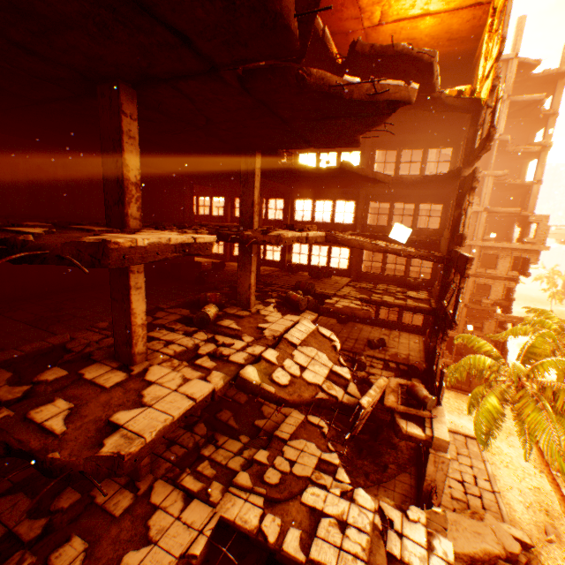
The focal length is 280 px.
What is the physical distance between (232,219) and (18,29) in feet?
59.7

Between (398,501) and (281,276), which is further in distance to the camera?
(281,276)

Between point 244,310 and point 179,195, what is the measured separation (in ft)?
32.7

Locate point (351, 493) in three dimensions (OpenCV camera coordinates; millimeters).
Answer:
(1735, 5295, 7074)

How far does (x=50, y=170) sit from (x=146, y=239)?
1064 cm

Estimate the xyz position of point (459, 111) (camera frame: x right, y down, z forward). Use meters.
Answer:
(6.96, -6.71, 11.10)

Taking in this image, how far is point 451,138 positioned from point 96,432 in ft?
63.2

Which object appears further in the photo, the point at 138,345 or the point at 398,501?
the point at 398,501

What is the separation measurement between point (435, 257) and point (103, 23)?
40.1 ft

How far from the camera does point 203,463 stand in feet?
25.0

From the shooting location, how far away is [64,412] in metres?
4.71

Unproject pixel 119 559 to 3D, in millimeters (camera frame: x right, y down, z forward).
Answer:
(-3124, 5308, 5418)

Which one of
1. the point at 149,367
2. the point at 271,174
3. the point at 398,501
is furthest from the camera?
the point at 271,174

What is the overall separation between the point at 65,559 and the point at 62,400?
123 inches

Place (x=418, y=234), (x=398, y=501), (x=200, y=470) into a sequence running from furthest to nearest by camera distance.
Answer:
(x=418, y=234), (x=398, y=501), (x=200, y=470)

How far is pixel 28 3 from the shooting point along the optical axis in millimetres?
3328

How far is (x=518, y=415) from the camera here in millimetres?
14688

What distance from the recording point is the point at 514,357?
45.1 m

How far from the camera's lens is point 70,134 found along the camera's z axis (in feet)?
29.2

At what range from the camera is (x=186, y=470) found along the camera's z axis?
726 cm

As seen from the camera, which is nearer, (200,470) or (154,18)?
(154,18)

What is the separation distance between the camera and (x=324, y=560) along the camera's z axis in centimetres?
559

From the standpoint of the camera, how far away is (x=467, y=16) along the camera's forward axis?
11031 millimetres
